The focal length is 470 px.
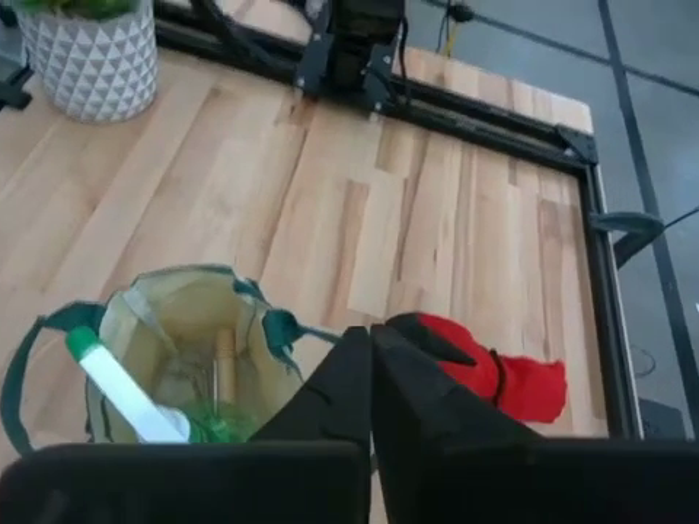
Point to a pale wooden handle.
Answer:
(223, 364)

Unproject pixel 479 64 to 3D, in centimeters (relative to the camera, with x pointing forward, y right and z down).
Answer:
(236.3, 64.2, -97.6)

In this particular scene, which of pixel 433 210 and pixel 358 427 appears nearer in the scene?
pixel 358 427

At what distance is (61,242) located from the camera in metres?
0.445

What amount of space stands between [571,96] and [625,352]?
2.256 metres

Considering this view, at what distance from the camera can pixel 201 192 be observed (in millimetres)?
518

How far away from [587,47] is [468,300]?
2824mm

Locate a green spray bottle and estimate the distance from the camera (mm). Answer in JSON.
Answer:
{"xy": [125, 387], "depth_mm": 223}

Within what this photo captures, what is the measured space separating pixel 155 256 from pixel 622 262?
0.588m

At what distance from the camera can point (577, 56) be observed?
2654mm

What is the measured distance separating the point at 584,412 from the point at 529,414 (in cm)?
10.1

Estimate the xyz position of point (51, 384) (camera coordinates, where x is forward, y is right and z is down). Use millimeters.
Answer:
(379, -250, 103)

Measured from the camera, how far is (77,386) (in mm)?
384

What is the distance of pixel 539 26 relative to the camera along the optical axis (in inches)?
107.61

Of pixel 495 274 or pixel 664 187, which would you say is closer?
pixel 495 274

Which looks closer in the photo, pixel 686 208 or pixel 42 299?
pixel 42 299

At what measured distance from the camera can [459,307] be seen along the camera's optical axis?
528 mm

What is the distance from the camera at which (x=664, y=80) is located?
2754mm

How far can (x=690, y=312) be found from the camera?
184.4 centimetres
